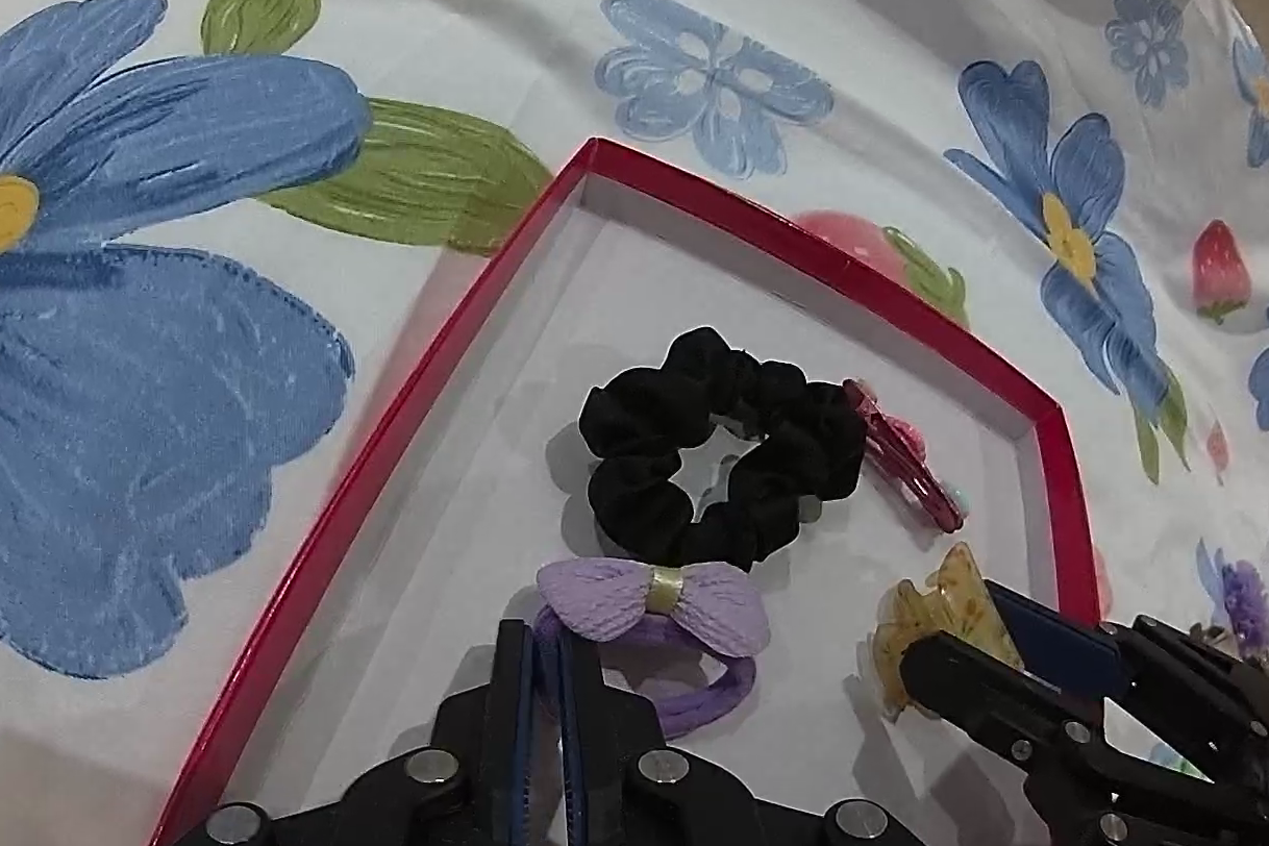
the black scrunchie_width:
0.051 m.
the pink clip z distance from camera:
0.176 m.
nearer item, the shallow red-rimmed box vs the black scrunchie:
The black scrunchie.
